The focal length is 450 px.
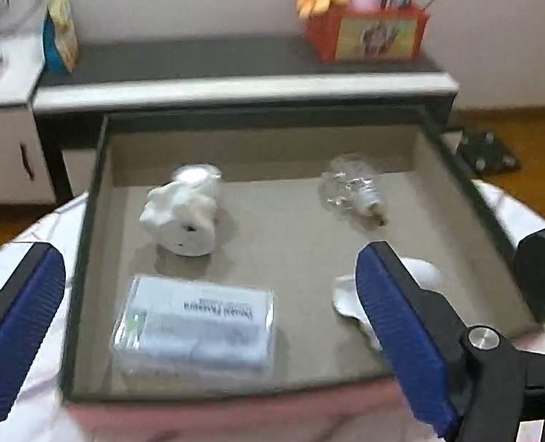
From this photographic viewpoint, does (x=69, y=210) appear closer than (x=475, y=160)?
Yes

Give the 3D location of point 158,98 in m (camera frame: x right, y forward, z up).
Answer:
(-0.270, 1.001, 0.289)

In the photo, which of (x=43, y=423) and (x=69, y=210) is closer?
(x=43, y=423)

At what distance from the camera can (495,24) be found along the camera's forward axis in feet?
4.749

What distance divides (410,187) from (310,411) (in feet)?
0.743

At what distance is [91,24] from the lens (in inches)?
45.44

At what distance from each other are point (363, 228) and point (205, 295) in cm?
14.7

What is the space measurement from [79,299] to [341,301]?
6.37 inches

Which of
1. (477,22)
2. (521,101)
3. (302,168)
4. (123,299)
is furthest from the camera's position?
(521,101)

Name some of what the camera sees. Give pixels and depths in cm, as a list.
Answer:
- low bench [253, 79]: 109.4 cm
- label [216, 299]: 25.3 cm
- dark-rimmed shallow tray [90, 234]: 26.1 cm
- white astronaut figurine [184, 213]: 28.5 cm

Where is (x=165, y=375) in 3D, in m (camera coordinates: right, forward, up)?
(-0.057, 0.239, -0.090)

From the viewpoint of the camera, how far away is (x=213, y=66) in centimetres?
112.9

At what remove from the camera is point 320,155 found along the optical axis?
15.00 inches

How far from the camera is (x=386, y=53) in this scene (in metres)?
1.207

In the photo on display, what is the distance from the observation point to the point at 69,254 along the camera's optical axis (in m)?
0.301

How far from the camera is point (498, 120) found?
179.3 cm

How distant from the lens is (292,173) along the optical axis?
1.241 ft

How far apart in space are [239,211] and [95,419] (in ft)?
0.639
